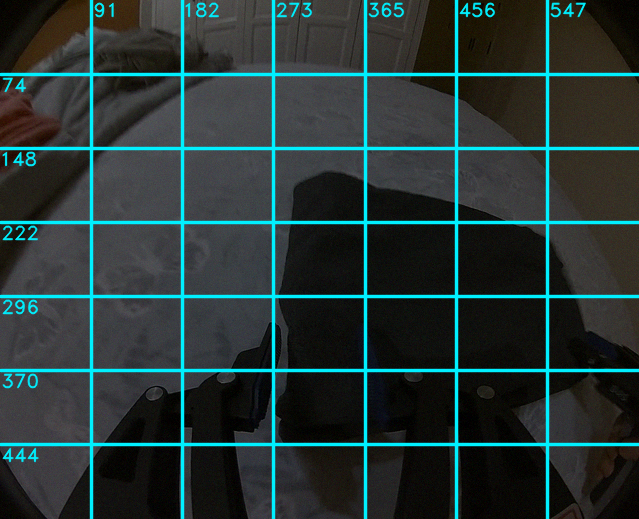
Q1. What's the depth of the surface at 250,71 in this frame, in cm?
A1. 76 cm

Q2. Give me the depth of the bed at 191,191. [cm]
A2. 25 cm

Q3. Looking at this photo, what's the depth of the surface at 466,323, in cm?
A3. 15 cm

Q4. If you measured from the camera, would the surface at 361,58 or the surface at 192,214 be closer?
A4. The surface at 192,214

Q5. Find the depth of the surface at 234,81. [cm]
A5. 62 cm

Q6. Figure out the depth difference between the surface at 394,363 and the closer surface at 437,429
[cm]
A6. 3 cm

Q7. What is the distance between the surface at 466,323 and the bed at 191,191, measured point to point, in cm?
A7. 29 cm

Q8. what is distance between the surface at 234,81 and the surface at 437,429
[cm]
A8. 93 cm

